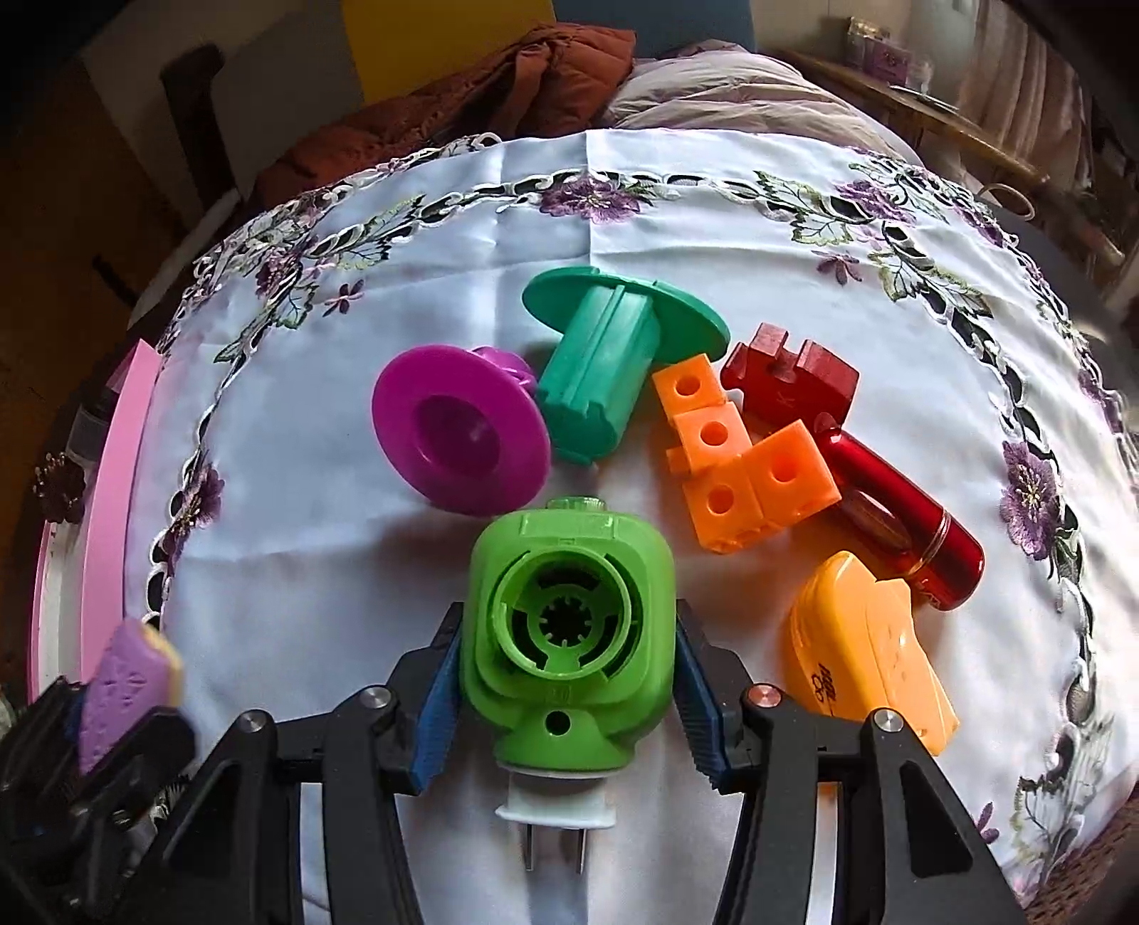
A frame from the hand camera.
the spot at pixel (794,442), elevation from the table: 0.033 metres
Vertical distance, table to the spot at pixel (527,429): 0.031 metres
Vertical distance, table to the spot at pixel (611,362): 0.029 metres
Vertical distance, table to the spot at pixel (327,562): 0.000 metres
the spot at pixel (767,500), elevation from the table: 0.025 metres
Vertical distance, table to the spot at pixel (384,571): 0.000 metres
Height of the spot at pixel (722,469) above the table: 0.020 metres
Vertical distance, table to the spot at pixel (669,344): 0.016 metres
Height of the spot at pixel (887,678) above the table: 0.027 metres
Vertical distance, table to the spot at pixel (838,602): 0.025 metres
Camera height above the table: 0.123 metres
